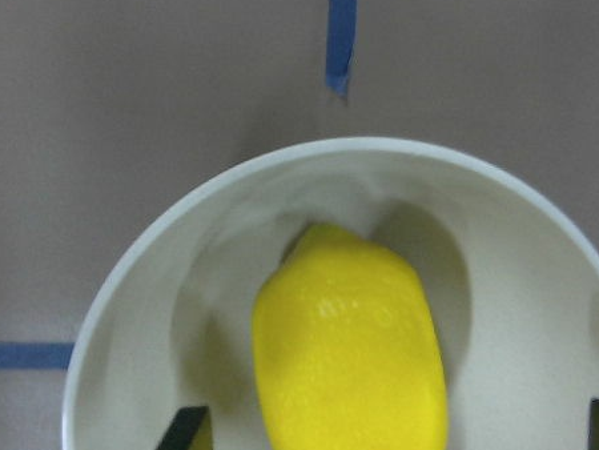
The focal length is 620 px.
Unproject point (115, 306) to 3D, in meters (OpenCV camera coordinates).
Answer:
(-0.046, 0.020, 0.160)

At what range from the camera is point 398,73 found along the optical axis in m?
0.216

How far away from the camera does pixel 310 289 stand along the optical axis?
174 millimetres

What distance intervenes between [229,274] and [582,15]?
0.158 m

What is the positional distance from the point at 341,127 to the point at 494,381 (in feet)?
0.345

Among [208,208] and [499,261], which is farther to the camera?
[499,261]

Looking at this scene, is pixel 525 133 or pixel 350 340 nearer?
pixel 350 340

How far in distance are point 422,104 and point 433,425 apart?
0.109m

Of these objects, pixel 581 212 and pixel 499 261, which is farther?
pixel 581 212

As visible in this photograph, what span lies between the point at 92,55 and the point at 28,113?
3.0cm

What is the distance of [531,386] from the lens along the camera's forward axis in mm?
200

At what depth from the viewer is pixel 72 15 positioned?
21.5 cm

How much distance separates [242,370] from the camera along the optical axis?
22.8 cm

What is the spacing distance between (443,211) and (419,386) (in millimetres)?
59

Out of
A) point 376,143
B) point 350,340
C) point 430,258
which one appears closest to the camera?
point 376,143

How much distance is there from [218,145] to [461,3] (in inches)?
3.92

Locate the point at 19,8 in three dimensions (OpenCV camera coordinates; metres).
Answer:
(-0.095, -0.074, 0.215)

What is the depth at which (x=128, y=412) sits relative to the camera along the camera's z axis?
0.595ft

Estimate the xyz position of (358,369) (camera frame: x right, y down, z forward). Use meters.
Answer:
(0.016, 0.039, 0.169)

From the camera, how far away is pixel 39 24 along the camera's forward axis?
0.215 m

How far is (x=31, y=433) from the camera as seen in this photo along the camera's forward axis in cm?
23.8

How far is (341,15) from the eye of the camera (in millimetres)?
213

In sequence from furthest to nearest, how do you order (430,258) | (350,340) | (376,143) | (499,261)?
(430,258), (499,261), (350,340), (376,143)
